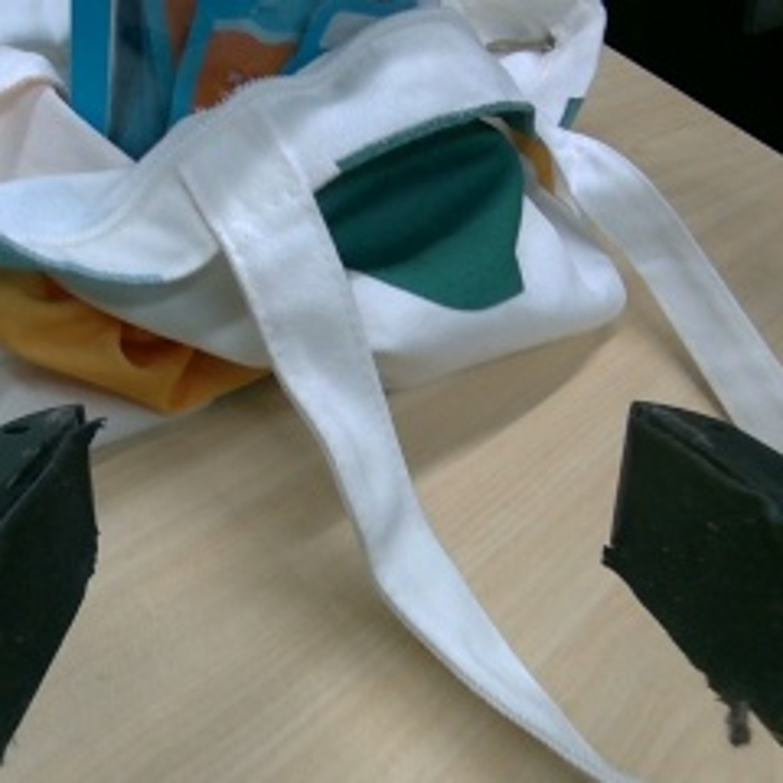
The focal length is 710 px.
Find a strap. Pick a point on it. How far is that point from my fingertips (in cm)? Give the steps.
Where the fingertips would meet: at (361, 438), depth ≈ 11.4 cm
Strap: at (256, 200), depth ≈ 15.9 cm
Ahead = object depth - fingertip depth = 15.9 - 11.4 = 4.5 cm
Right of the fingertips ≈ -2.0 cm
Down from the fingertips ≈ -5.1 cm
Straight-line distance = √(ahead² + right² + down²) = √(4.5² + (-2.0)² + (-5.1)²) = 7.1 cm
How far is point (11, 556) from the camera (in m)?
0.074
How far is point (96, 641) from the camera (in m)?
0.164
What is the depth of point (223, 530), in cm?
19.1
